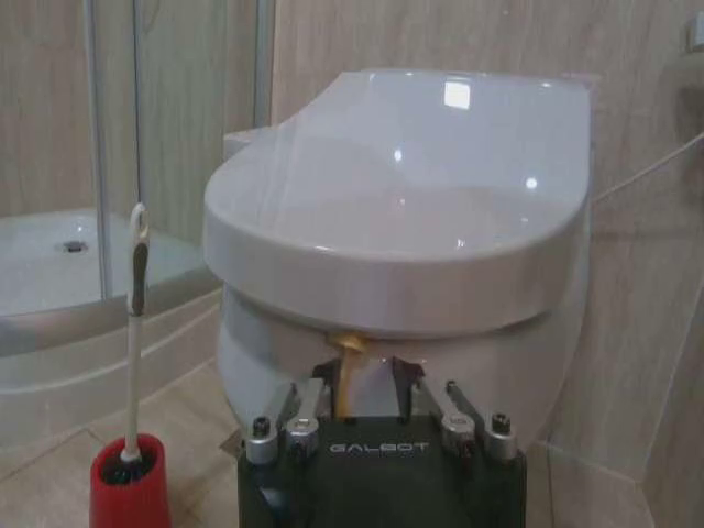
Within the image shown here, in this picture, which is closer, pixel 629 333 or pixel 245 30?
pixel 629 333

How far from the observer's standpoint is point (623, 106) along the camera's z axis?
2.154 ft

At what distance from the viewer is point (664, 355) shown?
2.145 ft

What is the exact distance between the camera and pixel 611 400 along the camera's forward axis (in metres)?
0.726

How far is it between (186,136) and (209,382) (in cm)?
45.2

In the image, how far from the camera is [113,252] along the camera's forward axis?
0.766 metres

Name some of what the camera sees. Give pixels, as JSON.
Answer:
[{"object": "toilet bowl", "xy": [386, 342]}]

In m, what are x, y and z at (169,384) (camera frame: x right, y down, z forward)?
(-0.428, 0.201, 0.823)

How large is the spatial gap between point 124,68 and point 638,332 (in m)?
1.081

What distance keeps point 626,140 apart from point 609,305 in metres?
0.237

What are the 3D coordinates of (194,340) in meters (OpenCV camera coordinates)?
(-0.432, 0.144, 0.957)

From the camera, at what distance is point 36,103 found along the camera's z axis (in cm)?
132.3

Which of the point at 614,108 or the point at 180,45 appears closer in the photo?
the point at 614,108

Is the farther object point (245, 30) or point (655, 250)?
point (245, 30)

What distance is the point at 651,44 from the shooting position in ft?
2.074

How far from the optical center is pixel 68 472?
1.916 feet

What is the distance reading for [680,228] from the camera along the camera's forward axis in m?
0.637

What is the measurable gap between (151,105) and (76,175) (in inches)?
38.17
